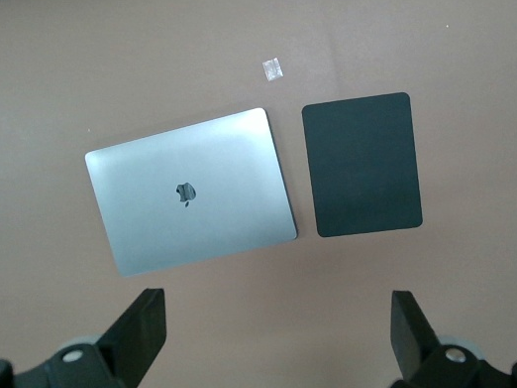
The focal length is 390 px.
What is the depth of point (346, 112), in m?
0.58
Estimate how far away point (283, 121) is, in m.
0.59
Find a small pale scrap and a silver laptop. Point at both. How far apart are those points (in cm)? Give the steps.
Small pale scrap: pixel (272, 65), depth ≈ 58.5 cm
Silver laptop: pixel (193, 194), depth ≈ 59.9 cm
Difference in the image plane ≈ 23.2 cm
Depth difference = 59.9 − 58.5 = 1.4 cm
Total distance = √(difference in the image plane² + depth difference²) = √(23.2² + 1.4²) = 23.2 cm
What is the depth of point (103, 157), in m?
0.61
